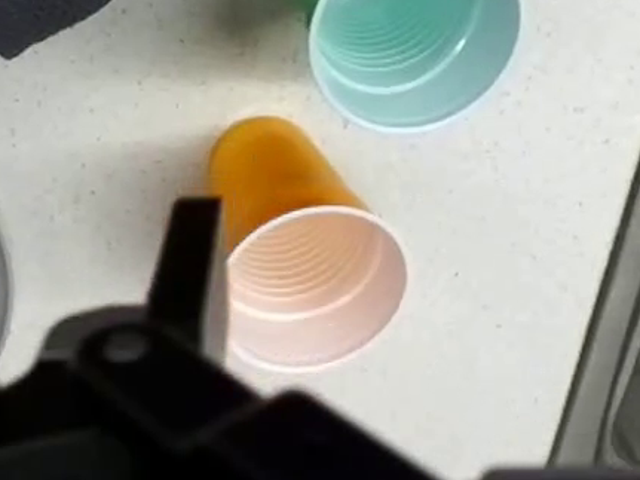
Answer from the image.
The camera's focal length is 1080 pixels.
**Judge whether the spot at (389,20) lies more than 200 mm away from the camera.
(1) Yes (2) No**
1

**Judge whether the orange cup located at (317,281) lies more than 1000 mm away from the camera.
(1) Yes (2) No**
2

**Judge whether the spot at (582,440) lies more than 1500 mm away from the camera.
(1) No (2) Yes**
1

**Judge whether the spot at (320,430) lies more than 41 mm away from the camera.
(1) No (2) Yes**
2

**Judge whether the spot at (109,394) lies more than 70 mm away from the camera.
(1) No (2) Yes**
2

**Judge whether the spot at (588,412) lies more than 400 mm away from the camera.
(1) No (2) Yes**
2

